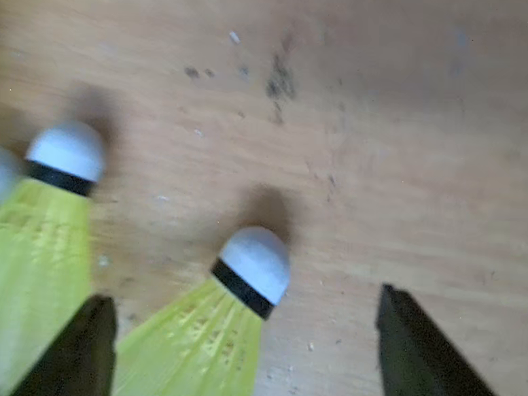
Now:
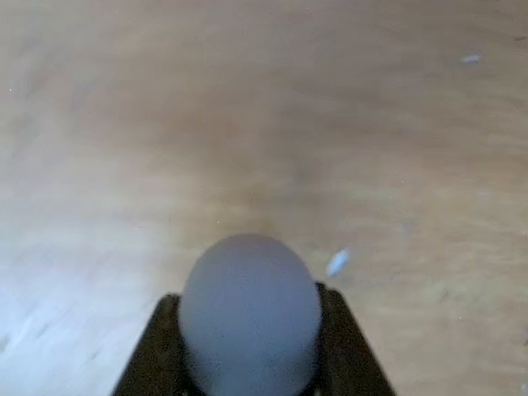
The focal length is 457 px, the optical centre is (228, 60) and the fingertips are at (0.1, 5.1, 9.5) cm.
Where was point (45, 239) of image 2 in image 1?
[345, 270]
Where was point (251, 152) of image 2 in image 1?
[497, 216]
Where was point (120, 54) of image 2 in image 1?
[398, 136]
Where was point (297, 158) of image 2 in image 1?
out of view
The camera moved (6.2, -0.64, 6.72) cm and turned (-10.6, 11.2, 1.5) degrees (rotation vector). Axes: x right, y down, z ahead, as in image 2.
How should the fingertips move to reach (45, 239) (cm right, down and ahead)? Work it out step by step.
Match in image 1: (345, 270)
Lens distortion: small
Without the rotation = (345, 270) rotated by (10.6, -11.2, -1.5) degrees = (253, 168)
Disparity in x = 253 - 45 = 208 px
Pixels from centre = 253 - 228 = 25 px
Depth = (focal length · move right - pixels from centre · move ahead) / disparity = (457 · 6.2 - 25 · 6.72) / 208 = (2833.4 - 168) / 208 = 2665.4 / 208 = 12.8 cm
Right of the camera ≈ -5.2 cm
Down from the camera ≈ 4.7 cm
From the fingertips = (right, down, depth) - fingertips = (-5.2, 4.7, 12.8) - (0.1, 5.1, 9.5) = (-5.3, -0.4, 3.3) cm
Is that point where the fingertips would close? no
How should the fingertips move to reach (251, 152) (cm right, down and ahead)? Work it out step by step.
Match in image 1: (497, 216)
Lens distortion: small
Without the rotation = (497, 216) rotated by (10.6, -11.2, -1.5) degrees = (382, 112)
Disparity in x = 382 - 251 = 131 px
Pixels from centre = 382 - 228 = 154 px
Depth = (focal length · move right - pixels from centre · move ahead) / disparity = (457 · 6.2 - 154 · 6.72) / 131 = (2833.4 - 1034.88) / 131 = 1798.52 / 131 = 13.7 cm
Right of the camera ≈ 0.7 cm
Down from the camera ≈ 2.6 cm
From the fingertips = (right, down, depth) - fingertips = (0.7, 2.6, 13.7) - (0.1, 5.1, 9.5) = (0.6, -2.5, 4.2) cm
Is that point where the fingertips would close? no
